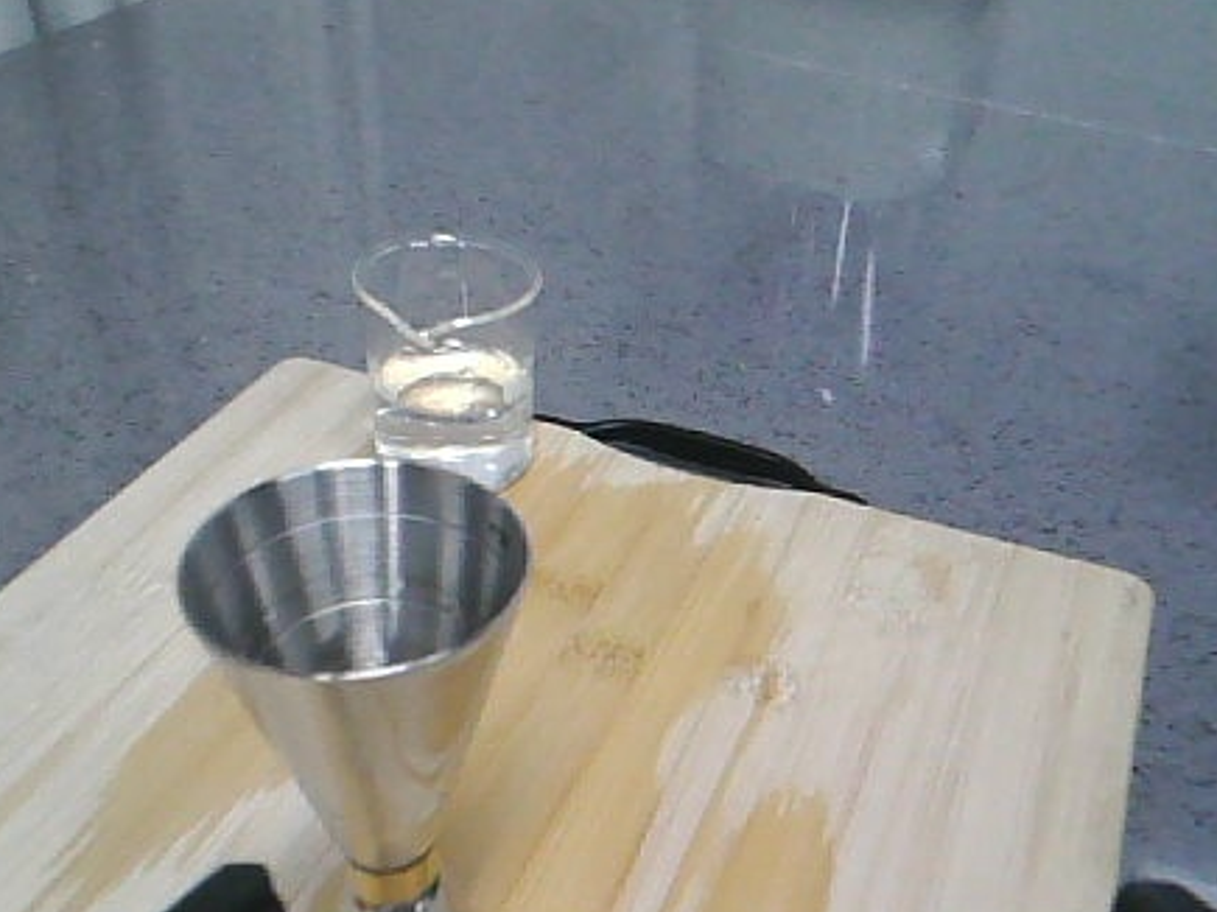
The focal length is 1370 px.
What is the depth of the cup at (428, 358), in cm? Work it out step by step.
True size ≈ 4.5 cm
Edge pixels: (368, 354), (532, 365)
Size in pixels = √((532 - 368)² + (365 - 354)²) = 164 px
Distance = focal length × true size / size in pixels = 1370 × 4.5 / 164 = 37.6 cm
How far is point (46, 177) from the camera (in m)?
0.572
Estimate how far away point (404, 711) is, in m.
0.185
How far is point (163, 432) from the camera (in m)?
0.441
